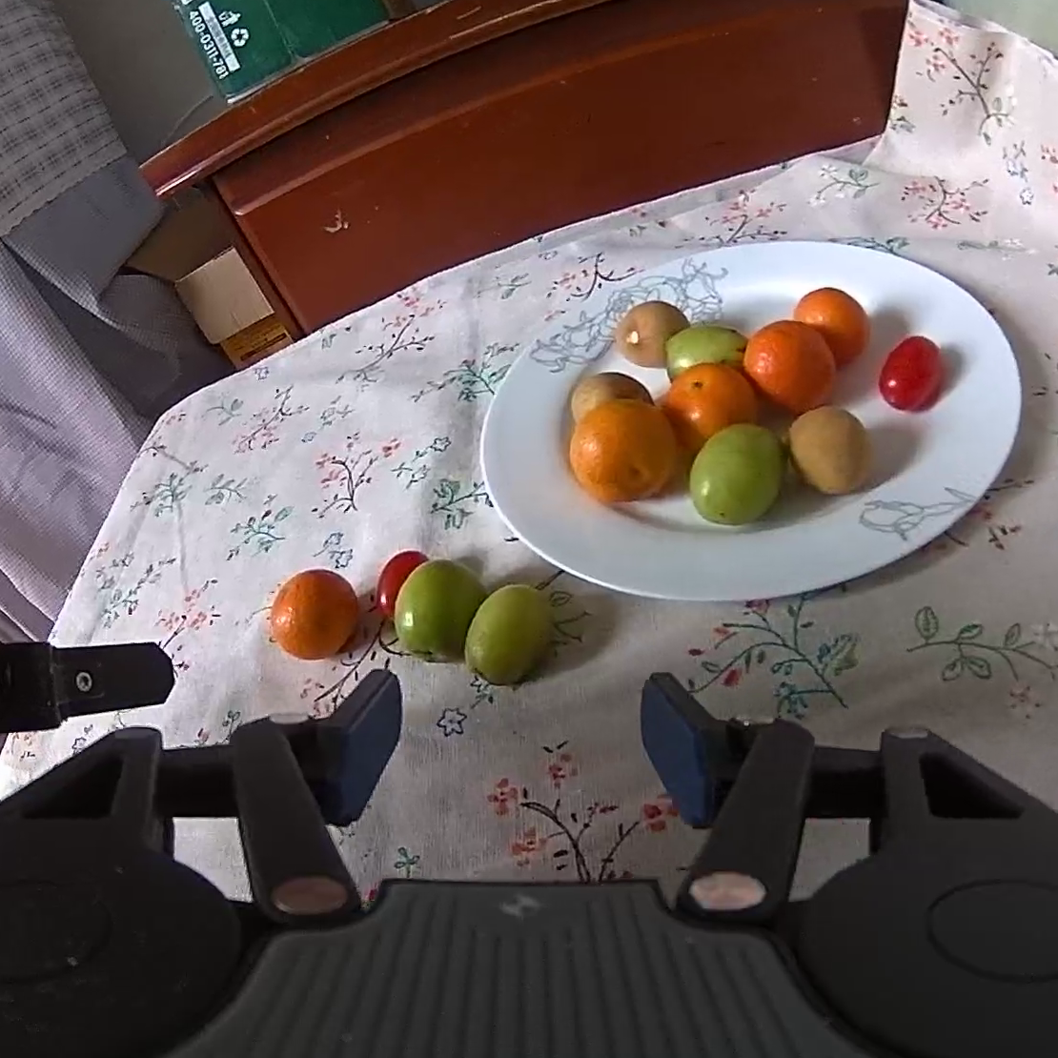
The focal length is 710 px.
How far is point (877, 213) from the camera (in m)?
0.310
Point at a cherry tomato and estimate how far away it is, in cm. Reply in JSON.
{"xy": [910, 371], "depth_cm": 20.9}
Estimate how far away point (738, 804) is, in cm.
7.2
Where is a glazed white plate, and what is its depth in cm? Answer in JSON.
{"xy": [937, 461], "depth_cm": 19.3}
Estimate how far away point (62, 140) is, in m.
0.489
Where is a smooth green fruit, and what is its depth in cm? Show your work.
Location: (736, 470)
Opposite edges: (690, 474), (783, 474)
Apparent size = 783 - 690 = 93 px
Real size ≈ 2.8 cm
Distance = focal length · real size / apparent size = 710 · 2.8 / 93 = 21.4 cm
